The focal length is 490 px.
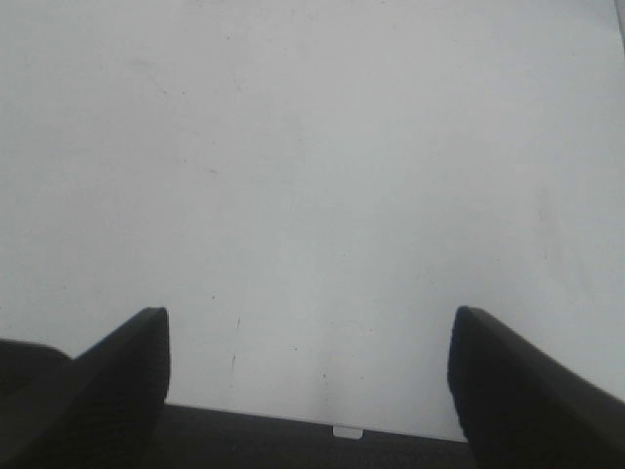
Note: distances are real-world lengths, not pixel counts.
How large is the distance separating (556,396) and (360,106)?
357 mm

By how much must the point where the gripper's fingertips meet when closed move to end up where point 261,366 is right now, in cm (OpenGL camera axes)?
(-3.4, -6.9, -20.2)

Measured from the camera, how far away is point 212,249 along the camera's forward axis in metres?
0.351

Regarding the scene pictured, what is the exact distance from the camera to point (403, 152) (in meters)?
0.402

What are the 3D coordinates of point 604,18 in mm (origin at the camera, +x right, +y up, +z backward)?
(296, 199, -497)

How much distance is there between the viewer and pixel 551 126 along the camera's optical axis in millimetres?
431

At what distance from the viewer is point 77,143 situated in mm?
372

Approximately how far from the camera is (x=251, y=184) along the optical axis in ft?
1.230

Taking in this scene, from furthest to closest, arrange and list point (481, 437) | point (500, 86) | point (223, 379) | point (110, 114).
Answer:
point (500, 86) → point (110, 114) → point (223, 379) → point (481, 437)

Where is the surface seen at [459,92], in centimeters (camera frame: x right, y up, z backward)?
(13.1, 10.9, -43.5)

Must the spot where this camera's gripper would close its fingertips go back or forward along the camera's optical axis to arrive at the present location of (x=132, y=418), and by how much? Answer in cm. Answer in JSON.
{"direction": "back", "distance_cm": 2.5}

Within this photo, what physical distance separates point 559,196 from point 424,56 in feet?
0.556

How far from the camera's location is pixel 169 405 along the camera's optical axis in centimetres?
31.0

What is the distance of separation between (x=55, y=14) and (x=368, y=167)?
0.295 metres

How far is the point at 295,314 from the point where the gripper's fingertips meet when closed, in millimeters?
222

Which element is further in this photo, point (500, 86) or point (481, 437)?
point (500, 86)

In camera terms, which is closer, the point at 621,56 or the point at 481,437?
the point at 481,437

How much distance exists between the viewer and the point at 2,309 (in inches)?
12.59

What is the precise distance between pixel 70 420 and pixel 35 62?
405 millimetres

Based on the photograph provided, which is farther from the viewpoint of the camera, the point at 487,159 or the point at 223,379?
the point at 487,159

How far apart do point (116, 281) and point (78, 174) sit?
0.293 ft

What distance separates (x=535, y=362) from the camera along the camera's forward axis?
0.091 metres

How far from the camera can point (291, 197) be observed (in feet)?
1.226

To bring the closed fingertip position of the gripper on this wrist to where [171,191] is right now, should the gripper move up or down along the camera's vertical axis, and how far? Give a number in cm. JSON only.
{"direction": "up", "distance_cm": 4.9}

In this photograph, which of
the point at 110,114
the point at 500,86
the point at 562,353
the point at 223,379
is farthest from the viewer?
the point at 500,86

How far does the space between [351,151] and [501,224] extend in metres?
0.132

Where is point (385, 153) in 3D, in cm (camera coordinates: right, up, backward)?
(6.0, 5.0, -39.9)
